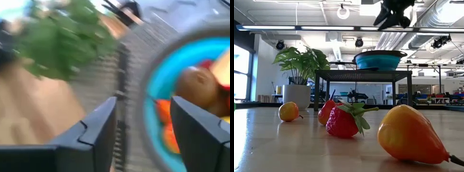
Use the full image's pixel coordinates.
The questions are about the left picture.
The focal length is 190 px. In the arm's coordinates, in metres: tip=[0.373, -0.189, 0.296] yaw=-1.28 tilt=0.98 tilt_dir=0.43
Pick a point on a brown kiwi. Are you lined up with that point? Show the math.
Brown kiwi: pixel (195, 84)
Going straight down, the gripper lands at: (160, 144)
Gap right in the image: about 0.045 m
Gap up in the image: about 0.060 m
Image right, in the arm's axes = (cos(yaw), sin(yaw)) = (cos(-1.28), sin(-1.28)) = (0.287, -0.958)
Image up, in the arm's axes = (-sin(yaw), cos(yaw)) = (0.958, 0.287)
Move = gap right * image right + gap up * image up = 0.045 * (0.287, -0.958) + 0.060 * (0.958, 0.287) = (0.070, -0.026) m
Goal = tip + move = (0.373, -0.189) + (0.070, -0.026) = (0.443, -0.215) m
Distance to move = sqrt(0.070^2 + (-0.026)^2) = 0.075 m
Lined up (within 0.02 m)? 0.075 >= 0.02, so no
